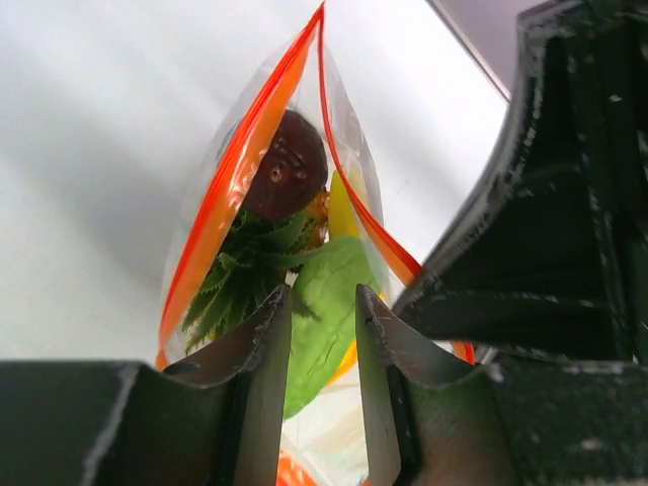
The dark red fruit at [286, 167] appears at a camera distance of 16.5 centimeters.
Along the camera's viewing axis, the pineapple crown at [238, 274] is 19.5 centimeters out.
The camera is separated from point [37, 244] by 31.5 centimeters.
